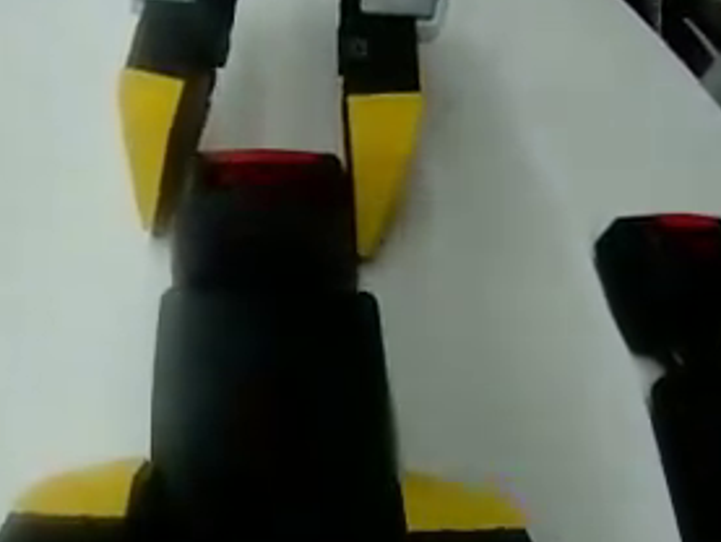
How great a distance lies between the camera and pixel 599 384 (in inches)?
6.29

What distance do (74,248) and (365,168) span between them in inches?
3.64

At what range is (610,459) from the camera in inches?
5.72

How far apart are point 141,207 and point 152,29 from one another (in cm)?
5.5

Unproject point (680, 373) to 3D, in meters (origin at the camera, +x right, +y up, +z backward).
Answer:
(0.100, -0.034, -0.148)

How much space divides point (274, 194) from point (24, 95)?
13.6 centimetres

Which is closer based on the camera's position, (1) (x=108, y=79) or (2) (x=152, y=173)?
(2) (x=152, y=173)

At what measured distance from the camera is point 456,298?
16.9cm

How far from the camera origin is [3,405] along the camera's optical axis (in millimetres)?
121

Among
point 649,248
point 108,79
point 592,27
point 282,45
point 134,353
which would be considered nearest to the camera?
point 134,353

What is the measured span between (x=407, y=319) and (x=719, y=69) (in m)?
0.300

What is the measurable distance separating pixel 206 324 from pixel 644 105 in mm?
259

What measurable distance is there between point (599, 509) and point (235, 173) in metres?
0.140

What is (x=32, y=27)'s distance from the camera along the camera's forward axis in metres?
0.220

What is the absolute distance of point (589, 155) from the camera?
0.739 feet

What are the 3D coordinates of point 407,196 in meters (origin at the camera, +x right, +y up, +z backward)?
(0.017, 0.025, -0.190)

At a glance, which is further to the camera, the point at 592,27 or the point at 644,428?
the point at 592,27

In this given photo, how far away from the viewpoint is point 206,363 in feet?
0.348

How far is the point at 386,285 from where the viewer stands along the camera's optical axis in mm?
168

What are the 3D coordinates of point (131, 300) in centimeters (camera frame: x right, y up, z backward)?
(-6.5, -1.0, -14.8)

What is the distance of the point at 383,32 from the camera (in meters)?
0.147

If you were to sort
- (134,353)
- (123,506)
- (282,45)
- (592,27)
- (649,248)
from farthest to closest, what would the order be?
(592,27) > (282,45) > (649,248) > (134,353) > (123,506)
